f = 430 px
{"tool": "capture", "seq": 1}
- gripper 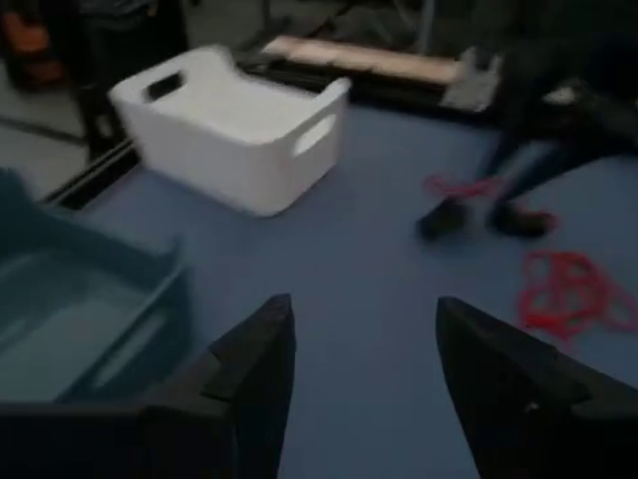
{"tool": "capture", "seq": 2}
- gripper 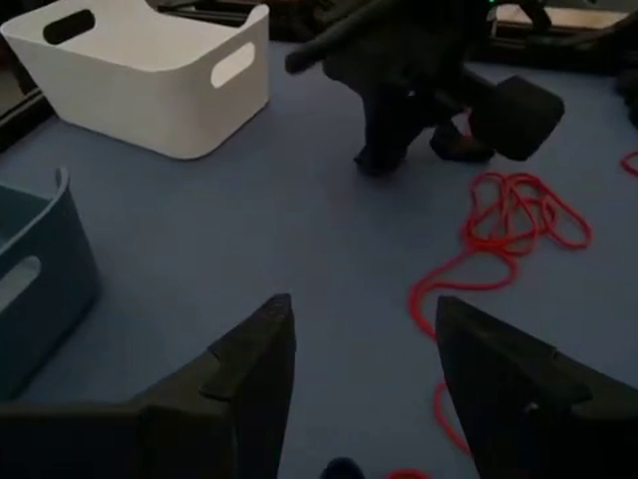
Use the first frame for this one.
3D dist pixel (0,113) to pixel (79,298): 106 inches
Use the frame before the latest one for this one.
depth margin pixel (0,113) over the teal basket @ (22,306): 81 inches
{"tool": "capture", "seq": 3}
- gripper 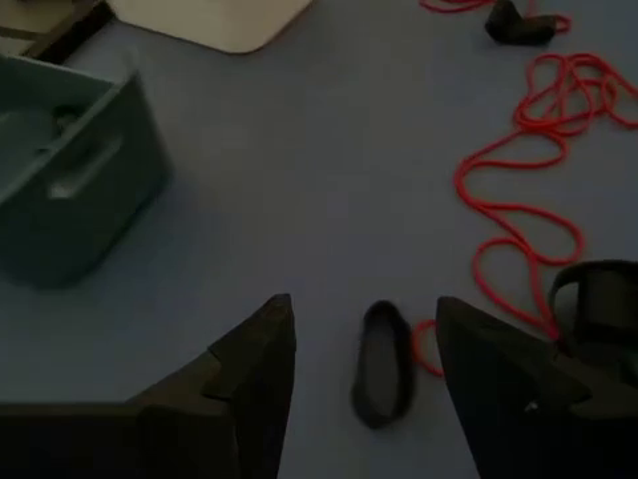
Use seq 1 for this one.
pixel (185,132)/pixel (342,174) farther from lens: pixel (342,174)
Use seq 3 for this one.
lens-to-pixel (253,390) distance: 3 inches
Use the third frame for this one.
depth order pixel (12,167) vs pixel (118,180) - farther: pixel (12,167)
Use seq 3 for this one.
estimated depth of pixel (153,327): 9 inches
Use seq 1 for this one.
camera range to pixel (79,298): 13 inches
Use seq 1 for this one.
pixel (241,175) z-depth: 14 inches
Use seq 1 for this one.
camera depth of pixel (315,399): 10 inches
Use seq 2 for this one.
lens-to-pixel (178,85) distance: 12 inches
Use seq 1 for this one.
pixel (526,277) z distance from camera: 13 inches
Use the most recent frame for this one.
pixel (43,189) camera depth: 8 inches
